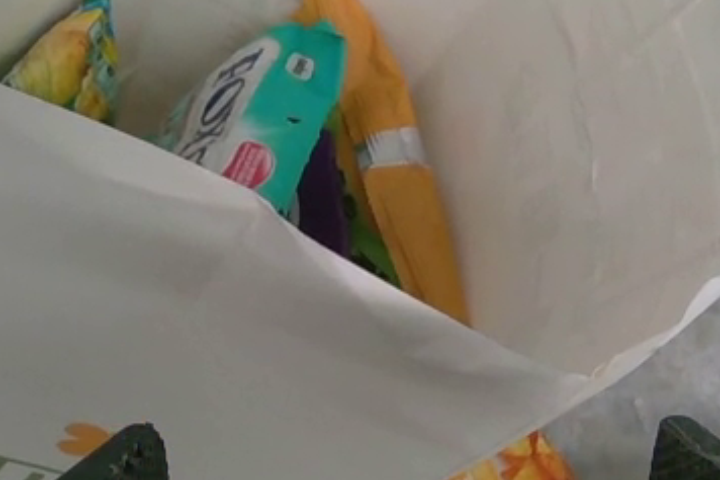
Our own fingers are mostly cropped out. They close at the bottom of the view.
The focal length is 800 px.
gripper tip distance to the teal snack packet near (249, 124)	159 millimeters
